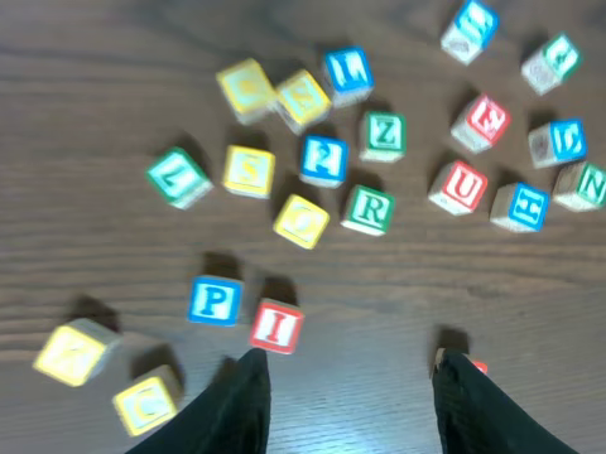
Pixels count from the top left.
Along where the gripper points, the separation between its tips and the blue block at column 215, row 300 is 15.9cm.
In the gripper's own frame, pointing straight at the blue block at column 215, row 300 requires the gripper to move down.
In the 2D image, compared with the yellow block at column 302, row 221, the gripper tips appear lower.
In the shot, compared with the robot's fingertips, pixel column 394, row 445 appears lower.
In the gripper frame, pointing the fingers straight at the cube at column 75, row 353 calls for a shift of 17.6cm to the left and 11.7cm down.
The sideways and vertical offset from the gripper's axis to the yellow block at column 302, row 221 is 3.3cm to the left and 5.4cm down.
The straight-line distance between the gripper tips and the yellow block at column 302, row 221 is 20.6cm.
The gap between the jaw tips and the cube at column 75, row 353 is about 24.7cm.
